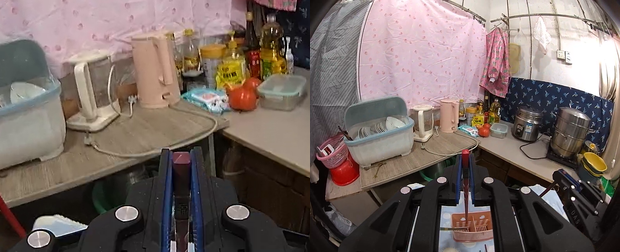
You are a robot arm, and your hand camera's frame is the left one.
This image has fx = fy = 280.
The depth of the spot at [247, 221] is 7.5 centimetres.
The vector from the spot at [186, 76] to the spot at [199, 174] has a length of 98.4 centimetres.
Seen from the camera, the spot at [186, 76] lies at a depth of 106.2 centimetres.
